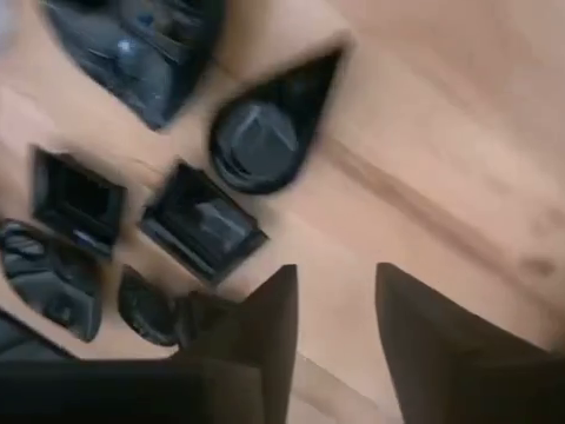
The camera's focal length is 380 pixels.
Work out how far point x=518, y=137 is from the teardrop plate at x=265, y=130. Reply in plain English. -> The distance is about 4.2 inches.
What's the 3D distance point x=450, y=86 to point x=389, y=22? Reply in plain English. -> roughly 1.4 inches
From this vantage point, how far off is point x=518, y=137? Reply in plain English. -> 5.9 inches.
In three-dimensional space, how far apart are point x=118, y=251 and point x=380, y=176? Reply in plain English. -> That's roughly 7.5 inches.
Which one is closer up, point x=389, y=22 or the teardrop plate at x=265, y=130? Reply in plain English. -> Point x=389, y=22 is in front.
